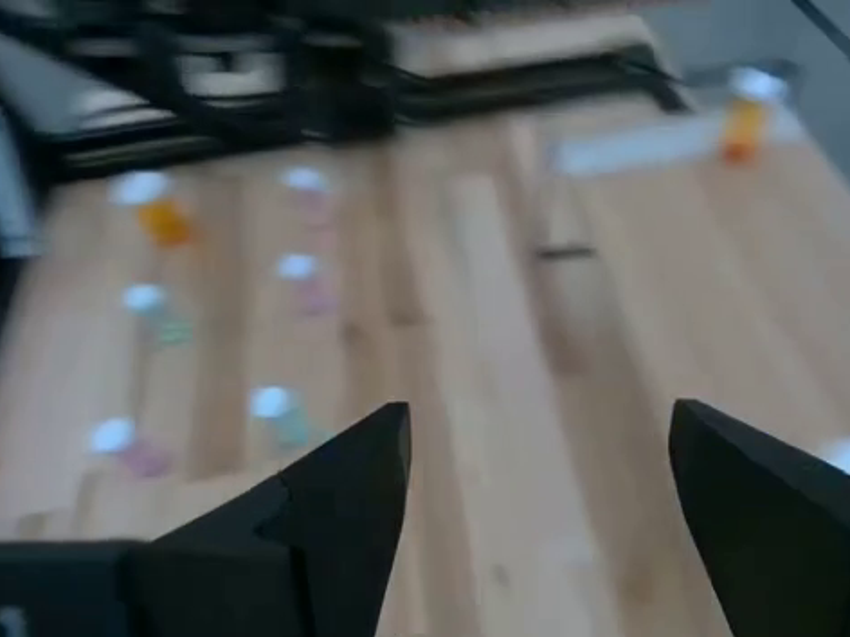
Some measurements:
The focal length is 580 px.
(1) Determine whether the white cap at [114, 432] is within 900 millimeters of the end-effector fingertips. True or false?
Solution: True
